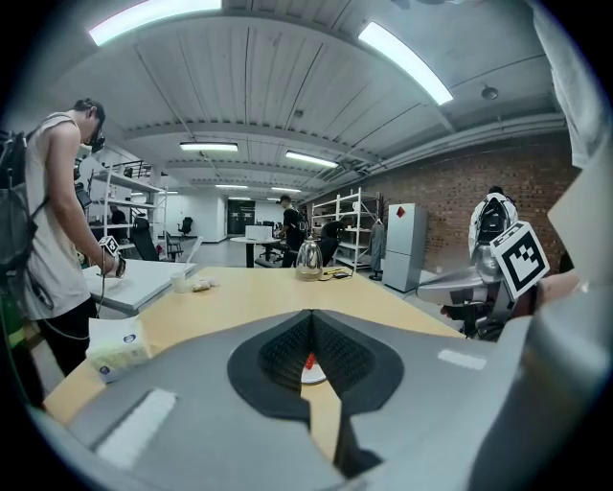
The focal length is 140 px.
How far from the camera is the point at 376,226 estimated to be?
276.9 cm

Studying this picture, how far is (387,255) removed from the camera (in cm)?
245.9

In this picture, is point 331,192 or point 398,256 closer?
point 398,256

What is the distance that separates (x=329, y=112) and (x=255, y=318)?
2715 millimetres

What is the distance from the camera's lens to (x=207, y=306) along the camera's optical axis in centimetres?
42.0

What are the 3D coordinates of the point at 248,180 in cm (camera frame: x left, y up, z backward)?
(221.3, 224.8, -485.9)

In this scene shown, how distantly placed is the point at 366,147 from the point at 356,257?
2495 mm

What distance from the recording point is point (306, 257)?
0.752m

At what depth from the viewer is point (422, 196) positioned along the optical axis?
2.296 m

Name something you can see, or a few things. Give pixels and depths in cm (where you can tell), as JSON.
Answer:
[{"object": "person", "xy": [42, 239]}, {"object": "plate", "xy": [314, 374], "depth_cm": 22.3}]

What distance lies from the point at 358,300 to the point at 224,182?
5759mm

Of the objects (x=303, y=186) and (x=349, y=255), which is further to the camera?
(x=303, y=186)

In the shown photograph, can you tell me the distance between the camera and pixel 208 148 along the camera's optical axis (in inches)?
82.93

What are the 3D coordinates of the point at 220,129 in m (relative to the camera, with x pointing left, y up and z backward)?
(1.514, 1.928, -1.887)

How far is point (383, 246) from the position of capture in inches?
106.34

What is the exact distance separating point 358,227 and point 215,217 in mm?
5015

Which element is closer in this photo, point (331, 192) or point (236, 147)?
point (236, 147)

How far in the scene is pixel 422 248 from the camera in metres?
2.249
